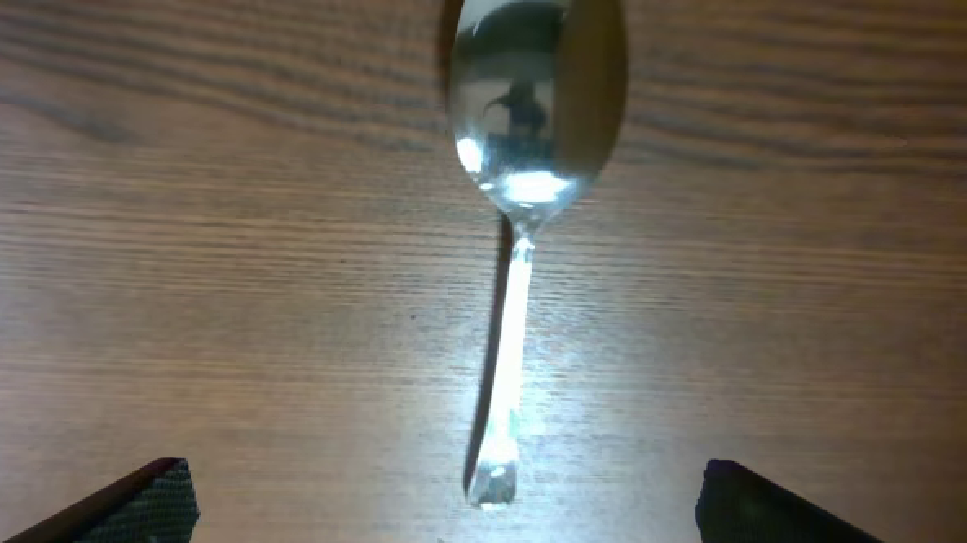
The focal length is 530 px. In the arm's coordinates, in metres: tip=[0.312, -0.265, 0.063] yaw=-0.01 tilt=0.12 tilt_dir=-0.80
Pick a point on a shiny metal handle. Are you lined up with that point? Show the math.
Shiny metal handle: at (494, 480)
Where the gripper would land: (421, 288)
Error right in the image ≈ 0.026 m
Error up in the image ≈ -0.082 m
Image right, in the arm's axes = (cos(yaw), sin(yaw)) = (cos(-0.01), sin(-0.01)) = (1.000, -0.010)
Image up, in the arm's axes = (-sin(yaw), cos(yaw)) = (0.010, 1.000)
Move = error right × image right + error up × image up = 0.026 × (1.000, -0.010) + (-0.082) × (0.010, 1.000) = (0.025, -0.082) m
Goal = tip + move = (0.312, -0.265) + (0.025, -0.082) = (0.337, -0.347) m
Distance to move = √(0.025² + (-0.082)²) = 0.086 m
Lined up (within 0.02 m)? 0.086 ≥ 0.02, so no
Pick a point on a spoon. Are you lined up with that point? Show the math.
Spoon: at (537, 75)
Where the gripper would land: (421, 288)
Error right in the image ≈ 0.028 m
Error up in the image ≈ 0.060 m
Image right, in the arm's axes = (cos(yaw), sin(yaw)) = (cos(-0.01), sin(-0.01)) = (1.000, -0.010)
Image up, in the arm's axes = (-sin(yaw), cos(yaw)) = (0.010, 1.000)
Move = error right × image right + error up × image up = 0.028 × (1.000, -0.010) + 0.060 × (0.010, 1.000) = (0.029, 0.060) m
Goal = tip + move = (0.312, -0.265) + (0.029, 0.060) = (0.341, -0.205) m
Distance to move = √(0.029² + 0.060²) = 0.067 m
Lined up (within 0.02 m)? 0.067 ≥ 0.02, so no
